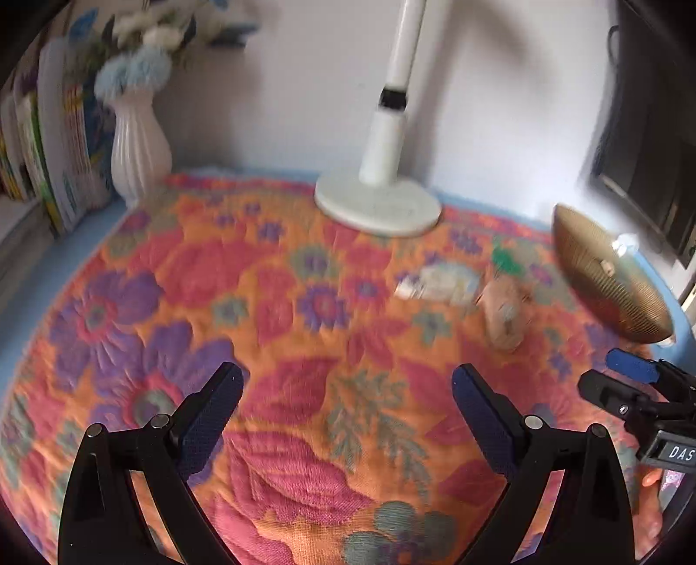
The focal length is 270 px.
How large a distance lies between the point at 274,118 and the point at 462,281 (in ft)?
1.104

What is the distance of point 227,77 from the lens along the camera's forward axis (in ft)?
0.882

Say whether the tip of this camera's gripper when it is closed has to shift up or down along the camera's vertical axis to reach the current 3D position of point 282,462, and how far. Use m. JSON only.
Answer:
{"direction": "down", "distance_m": 0.046}

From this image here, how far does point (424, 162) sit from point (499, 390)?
1.149ft

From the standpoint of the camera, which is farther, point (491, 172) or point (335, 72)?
point (491, 172)

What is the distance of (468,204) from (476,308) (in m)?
0.248

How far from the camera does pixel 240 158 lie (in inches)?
14.18

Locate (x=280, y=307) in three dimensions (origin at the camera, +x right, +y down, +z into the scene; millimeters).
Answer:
(-43, 11, 174)

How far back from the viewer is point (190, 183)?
283 mm

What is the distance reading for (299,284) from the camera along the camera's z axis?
0.629 ft

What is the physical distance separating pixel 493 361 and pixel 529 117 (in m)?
0.404

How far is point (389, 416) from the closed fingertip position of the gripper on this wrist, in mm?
40

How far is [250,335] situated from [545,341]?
0.234m

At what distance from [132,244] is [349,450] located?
0.251 metres

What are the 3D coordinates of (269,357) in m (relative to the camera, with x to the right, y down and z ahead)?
(-0.043, 0.038, 0.146)

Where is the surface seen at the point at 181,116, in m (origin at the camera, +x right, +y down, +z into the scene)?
(-0.262, -0.280, 0.301)

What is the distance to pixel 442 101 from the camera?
299mm

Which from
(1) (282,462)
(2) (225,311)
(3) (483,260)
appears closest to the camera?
(1) (282,462)

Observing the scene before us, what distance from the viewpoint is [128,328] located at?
5.26 inches

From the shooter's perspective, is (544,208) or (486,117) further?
(544,208)

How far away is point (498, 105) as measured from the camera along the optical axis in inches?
11.28

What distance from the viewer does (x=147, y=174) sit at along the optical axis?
0.242 meters

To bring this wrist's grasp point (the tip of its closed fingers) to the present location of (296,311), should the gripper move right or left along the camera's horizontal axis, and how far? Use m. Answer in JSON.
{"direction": "left", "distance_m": 0.032}

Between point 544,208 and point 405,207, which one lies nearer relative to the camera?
point 405,207

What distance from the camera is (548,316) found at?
206 millimetres

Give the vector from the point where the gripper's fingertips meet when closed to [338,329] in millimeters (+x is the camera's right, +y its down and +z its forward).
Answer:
(-4, -10, 38)

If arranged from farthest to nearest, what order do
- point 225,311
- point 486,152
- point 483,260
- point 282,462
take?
point 486,152
point 483,260
point 225,311
point 282,462
